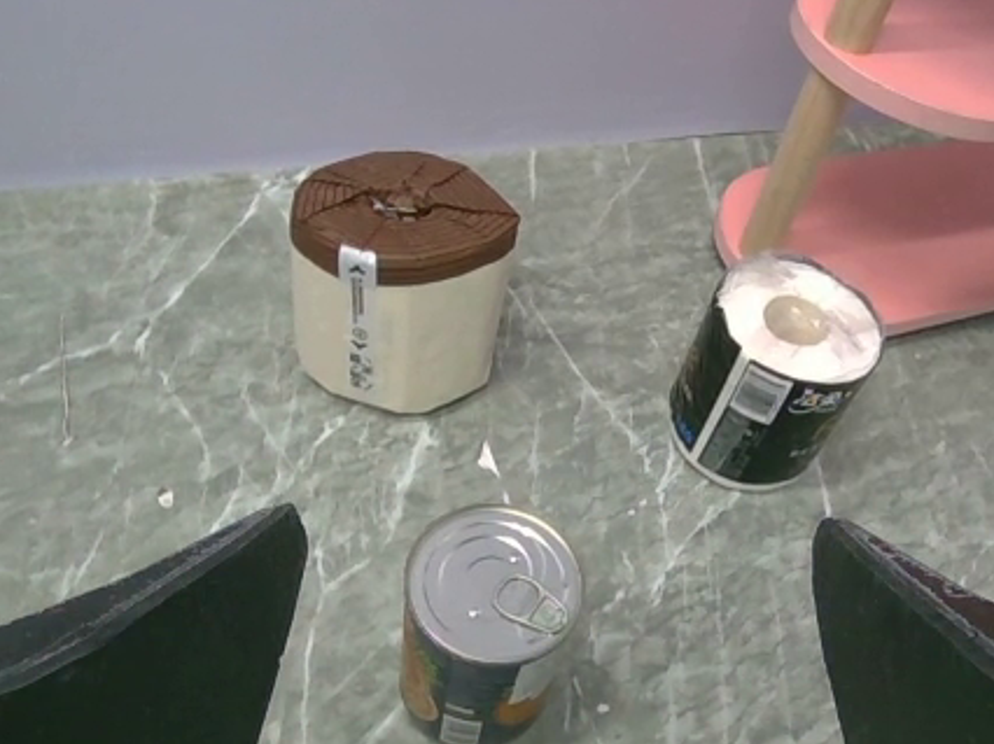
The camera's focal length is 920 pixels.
(1) To close the gap between the brown lid and the black-printed roll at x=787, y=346 by moving only the black-printed roll, which way should the arm slide it in the image, right or left?
A) right
B) left
Solution: B)
(2) If the photo is rotated 180 degrees, on which side of the black-printed roll does the brown lid appear, left or right?
A) right
B) left
Solution: A)
